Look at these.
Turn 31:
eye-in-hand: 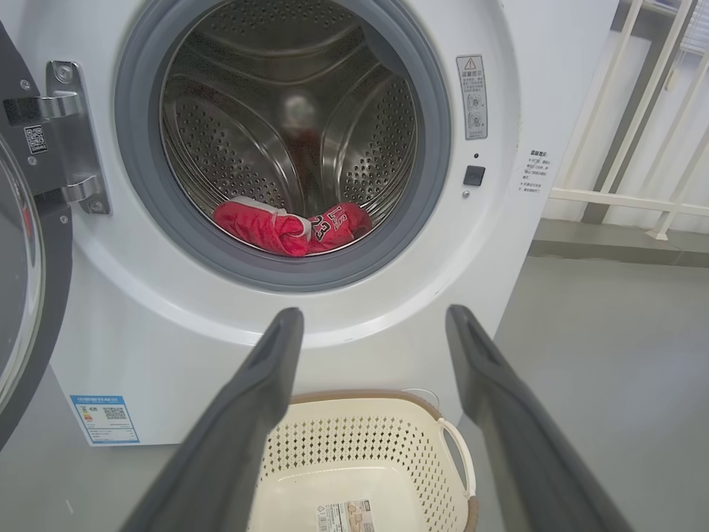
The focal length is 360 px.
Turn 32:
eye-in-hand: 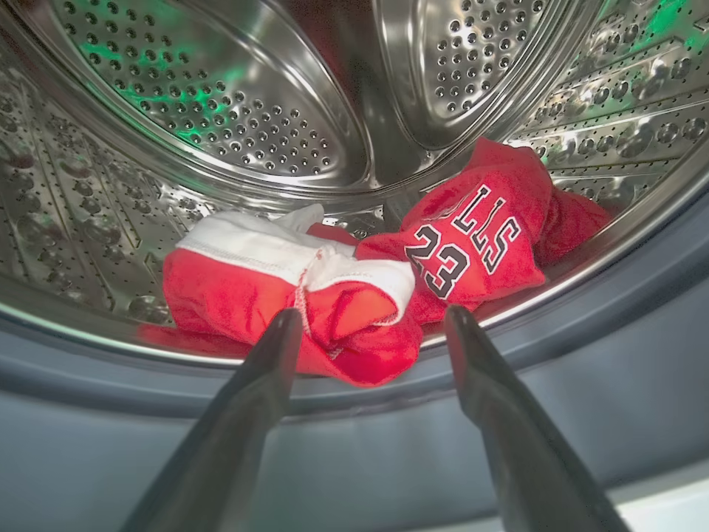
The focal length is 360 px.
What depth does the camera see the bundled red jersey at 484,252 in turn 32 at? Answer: ~157 mm
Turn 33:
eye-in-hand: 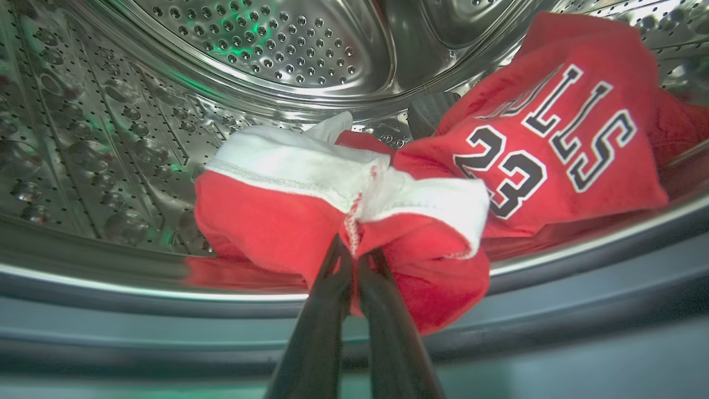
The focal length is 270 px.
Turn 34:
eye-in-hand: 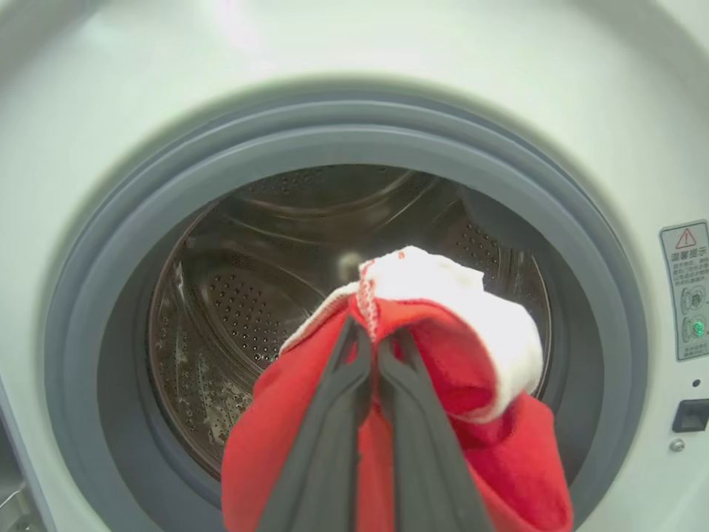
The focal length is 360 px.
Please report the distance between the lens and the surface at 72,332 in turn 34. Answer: ~182 mm
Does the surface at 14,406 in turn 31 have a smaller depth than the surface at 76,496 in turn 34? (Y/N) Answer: N
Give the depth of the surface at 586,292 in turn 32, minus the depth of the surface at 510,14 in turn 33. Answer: -101 mm
